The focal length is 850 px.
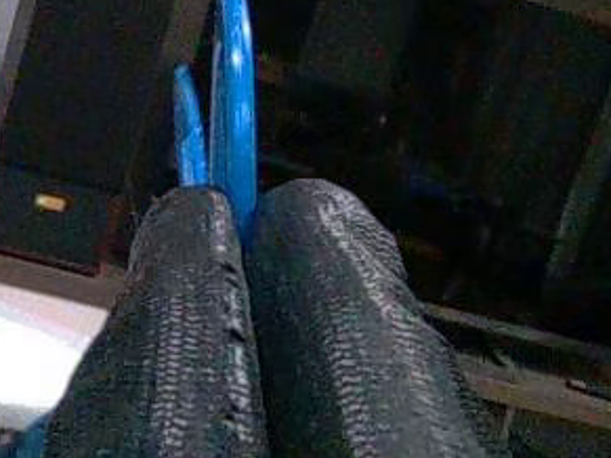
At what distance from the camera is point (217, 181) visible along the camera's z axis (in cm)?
10.0

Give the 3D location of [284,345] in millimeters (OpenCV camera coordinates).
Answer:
(-2, 10, 73)

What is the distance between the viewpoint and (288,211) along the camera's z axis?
89 mm

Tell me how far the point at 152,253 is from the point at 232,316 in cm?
1.3

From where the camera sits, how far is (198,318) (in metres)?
0.067

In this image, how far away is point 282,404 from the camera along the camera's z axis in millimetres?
69

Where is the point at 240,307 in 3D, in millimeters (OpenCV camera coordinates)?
(-5, 6, 71)

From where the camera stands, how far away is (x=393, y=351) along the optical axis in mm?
67

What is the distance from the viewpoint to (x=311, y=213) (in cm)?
8.8

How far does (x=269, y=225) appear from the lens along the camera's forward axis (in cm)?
9.0

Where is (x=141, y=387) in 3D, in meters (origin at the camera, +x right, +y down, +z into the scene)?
(-0.012, 0.011, 0.062)

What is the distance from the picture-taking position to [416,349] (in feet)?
0.223

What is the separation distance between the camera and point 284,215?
8.9cm
